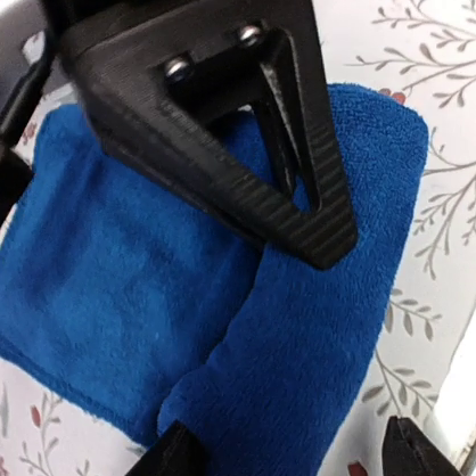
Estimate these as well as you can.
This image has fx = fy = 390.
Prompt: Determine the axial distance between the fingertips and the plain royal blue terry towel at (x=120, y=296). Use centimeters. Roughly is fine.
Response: 6cm more.

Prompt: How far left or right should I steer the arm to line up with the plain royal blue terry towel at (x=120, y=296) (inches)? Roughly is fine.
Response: Should be 3in to the left.

